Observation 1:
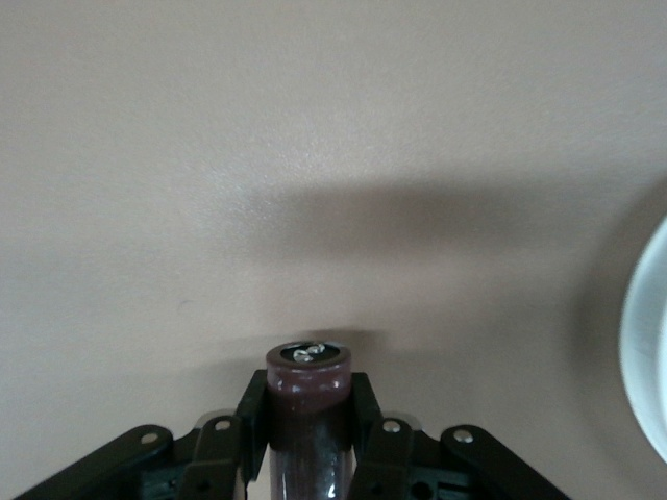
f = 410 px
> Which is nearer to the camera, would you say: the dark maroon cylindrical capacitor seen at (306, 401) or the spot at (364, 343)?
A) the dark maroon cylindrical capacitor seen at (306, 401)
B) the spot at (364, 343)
A) the dark maroon cylindrical capacitor seen at (306, 401)
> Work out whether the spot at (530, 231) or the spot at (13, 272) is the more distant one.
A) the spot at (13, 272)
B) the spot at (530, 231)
A) the spot at (13, 272)
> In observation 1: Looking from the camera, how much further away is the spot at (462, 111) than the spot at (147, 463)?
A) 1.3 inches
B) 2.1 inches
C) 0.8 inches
B) 2.1 inches
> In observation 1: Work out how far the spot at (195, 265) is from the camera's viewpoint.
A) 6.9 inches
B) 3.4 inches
A) 6.9 inches
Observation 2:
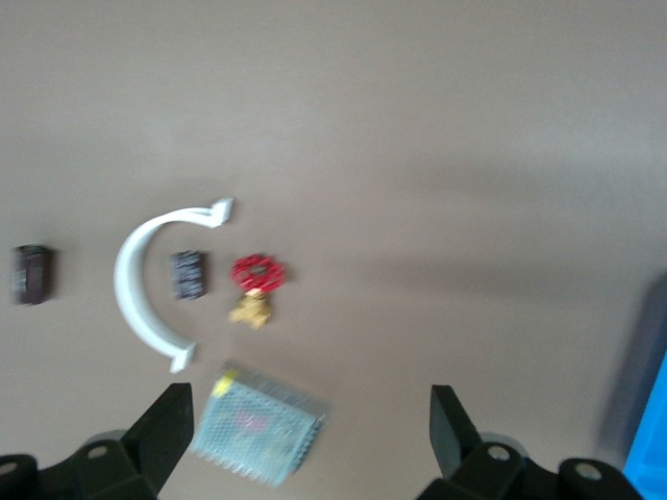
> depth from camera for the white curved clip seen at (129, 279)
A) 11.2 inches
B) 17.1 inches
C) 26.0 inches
B) 17.1 inches
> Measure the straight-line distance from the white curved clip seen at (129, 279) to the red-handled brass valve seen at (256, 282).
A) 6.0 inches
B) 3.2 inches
A) 6.0 inches
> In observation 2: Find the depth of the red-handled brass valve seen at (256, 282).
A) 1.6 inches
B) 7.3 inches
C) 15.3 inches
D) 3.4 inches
C) 15.3 inches
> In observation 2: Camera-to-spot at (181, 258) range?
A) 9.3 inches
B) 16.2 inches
B) 16.2 inches
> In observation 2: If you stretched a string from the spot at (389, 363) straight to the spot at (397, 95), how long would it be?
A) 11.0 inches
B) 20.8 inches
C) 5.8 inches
A) 11.0 inches
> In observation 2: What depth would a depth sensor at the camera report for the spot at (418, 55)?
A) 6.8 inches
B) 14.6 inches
B) 14.6 inches
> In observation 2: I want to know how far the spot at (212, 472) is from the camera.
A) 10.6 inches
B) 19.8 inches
B) 19.8 inches
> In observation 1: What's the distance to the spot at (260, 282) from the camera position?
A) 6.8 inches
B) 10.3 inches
A) 6.8 inches
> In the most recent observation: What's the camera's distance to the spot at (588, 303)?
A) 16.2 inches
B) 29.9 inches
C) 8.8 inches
A) 16.2 inches
